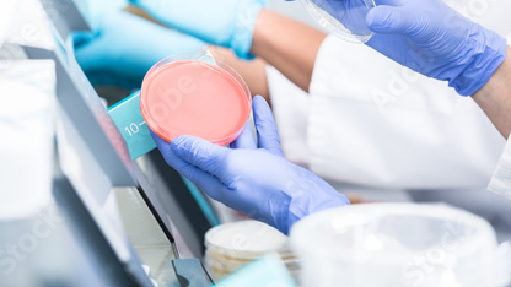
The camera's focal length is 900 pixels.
The longest side of the stack of petri dishes at 245,247 is approximately 0.076 m.
